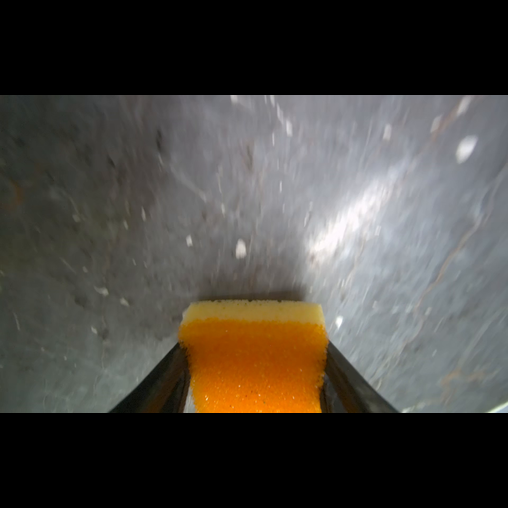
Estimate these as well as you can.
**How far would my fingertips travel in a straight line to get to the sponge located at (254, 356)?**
0.7 in

